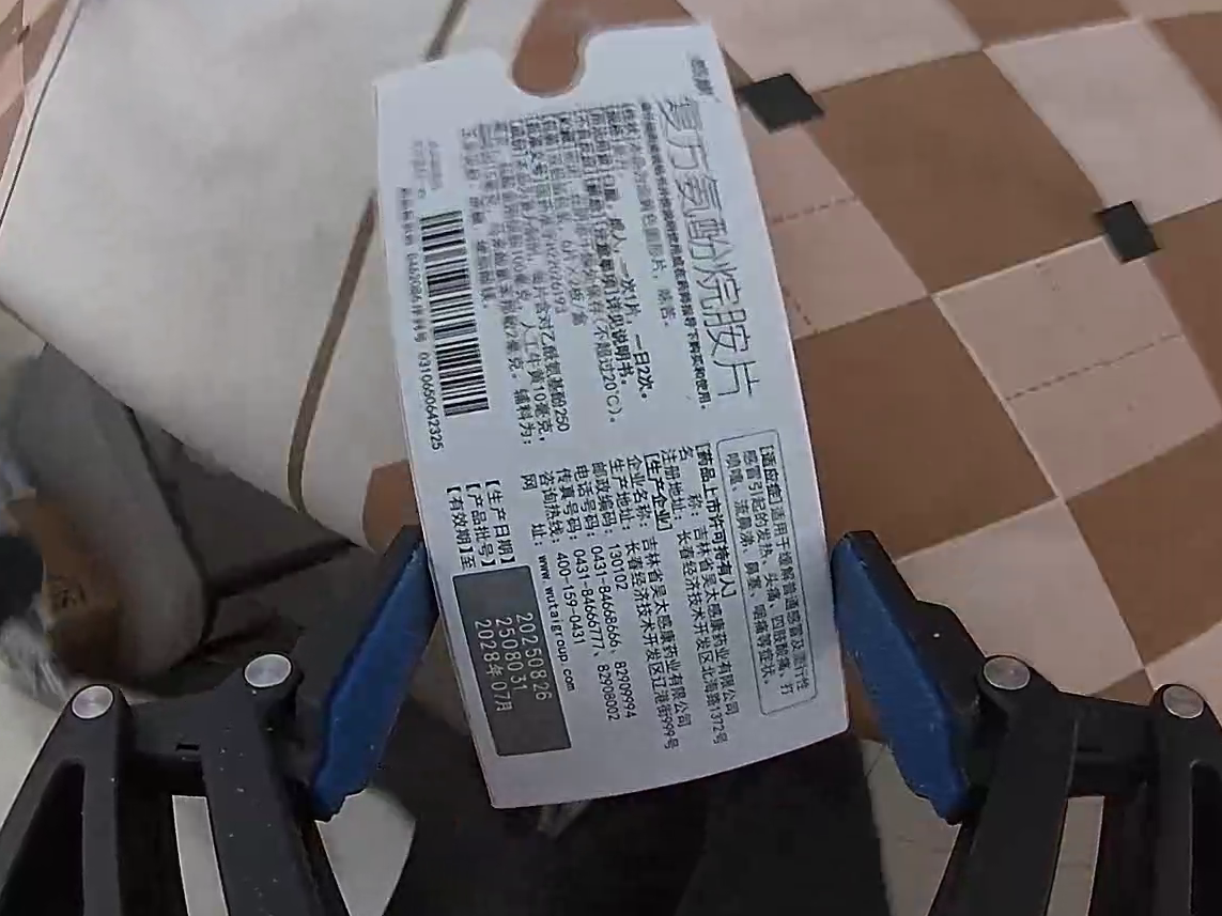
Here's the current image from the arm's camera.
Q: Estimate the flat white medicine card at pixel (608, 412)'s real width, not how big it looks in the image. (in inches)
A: 2.7in
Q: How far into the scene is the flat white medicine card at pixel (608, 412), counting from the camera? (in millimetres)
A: 111mm
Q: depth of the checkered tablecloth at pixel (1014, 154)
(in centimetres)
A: 13.1cm
